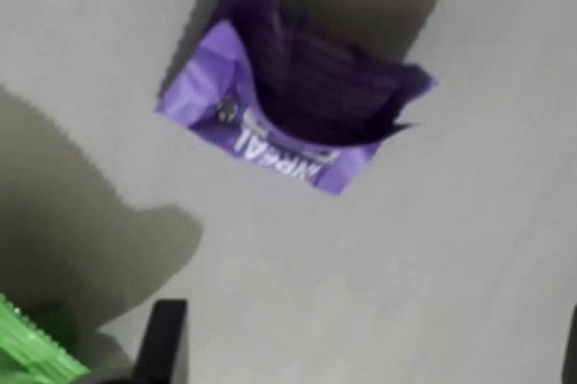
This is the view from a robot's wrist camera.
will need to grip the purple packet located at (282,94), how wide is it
Approx. 3.8cm
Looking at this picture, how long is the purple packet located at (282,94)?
Approx. 5.6cm
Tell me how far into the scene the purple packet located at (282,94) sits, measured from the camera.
Approx. 18.7cm
